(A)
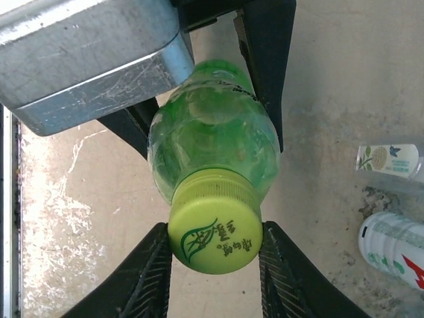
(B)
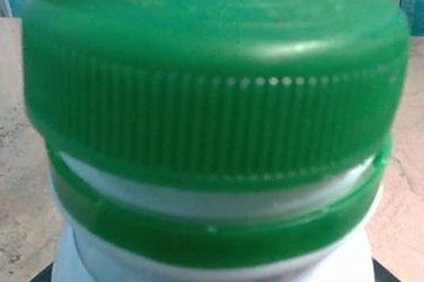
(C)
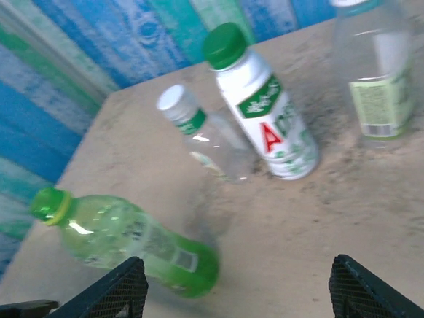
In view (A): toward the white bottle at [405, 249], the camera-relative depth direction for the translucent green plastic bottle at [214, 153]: farther
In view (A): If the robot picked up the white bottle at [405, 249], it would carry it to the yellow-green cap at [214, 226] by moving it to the left in the frame.
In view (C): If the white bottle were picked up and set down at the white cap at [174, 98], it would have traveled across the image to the left.
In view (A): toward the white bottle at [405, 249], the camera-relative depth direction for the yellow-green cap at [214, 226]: farther
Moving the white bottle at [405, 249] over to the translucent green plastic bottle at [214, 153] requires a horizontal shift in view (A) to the left.
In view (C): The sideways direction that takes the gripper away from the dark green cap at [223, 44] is right.
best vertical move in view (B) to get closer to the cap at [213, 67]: up
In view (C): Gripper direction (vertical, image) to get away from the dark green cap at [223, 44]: down.
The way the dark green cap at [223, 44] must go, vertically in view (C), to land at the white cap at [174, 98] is down.
